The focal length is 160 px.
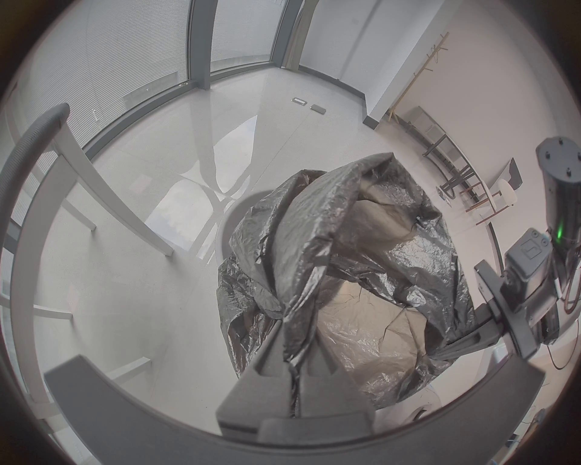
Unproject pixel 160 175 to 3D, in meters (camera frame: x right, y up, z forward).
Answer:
(-0.518, 0.232, 0.496)

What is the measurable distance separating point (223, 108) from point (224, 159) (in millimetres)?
507

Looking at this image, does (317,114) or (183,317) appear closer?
(183,317)

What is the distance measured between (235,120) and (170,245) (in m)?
0.74

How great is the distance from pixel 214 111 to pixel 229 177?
580mm

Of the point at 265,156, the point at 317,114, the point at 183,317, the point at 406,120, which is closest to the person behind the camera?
the point at 183,317

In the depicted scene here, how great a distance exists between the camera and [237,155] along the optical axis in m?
0.63

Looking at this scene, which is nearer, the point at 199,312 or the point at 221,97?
the point at 199,312

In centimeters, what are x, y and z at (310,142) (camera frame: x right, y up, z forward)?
(11.2, 50.9, 79.8)

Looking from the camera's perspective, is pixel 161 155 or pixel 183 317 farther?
pixel 161 155

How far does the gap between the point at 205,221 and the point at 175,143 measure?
478 mm

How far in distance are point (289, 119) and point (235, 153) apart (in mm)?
492

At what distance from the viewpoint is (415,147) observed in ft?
4.93

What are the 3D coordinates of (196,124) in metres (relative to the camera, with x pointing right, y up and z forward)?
(-0.499, 0.580, 0.655)

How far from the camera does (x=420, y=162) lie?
132.1 centimetres

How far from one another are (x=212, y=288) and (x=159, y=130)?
2.850 ft

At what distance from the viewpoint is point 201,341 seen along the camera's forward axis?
0.33 meters

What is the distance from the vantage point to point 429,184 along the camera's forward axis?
1.15 m

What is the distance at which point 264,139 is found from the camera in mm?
713

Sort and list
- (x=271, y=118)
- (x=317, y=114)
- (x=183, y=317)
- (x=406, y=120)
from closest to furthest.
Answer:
(x=183, y=317)
(x=271, y=118)
(x=317, y=114)
(x=406, y=120)

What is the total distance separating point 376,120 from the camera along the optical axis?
1.16 meters

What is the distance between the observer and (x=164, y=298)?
34.9 cm

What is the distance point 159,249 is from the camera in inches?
13.82
